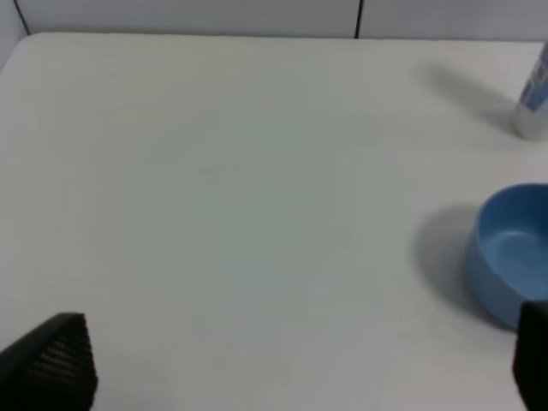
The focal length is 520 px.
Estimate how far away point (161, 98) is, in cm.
56.3
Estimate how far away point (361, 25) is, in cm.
63.1
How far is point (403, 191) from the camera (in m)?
0.484
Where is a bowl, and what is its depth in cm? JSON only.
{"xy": [507, 259], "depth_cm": 43.1}
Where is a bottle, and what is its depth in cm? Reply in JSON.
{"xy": [532, 111], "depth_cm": 51.3}
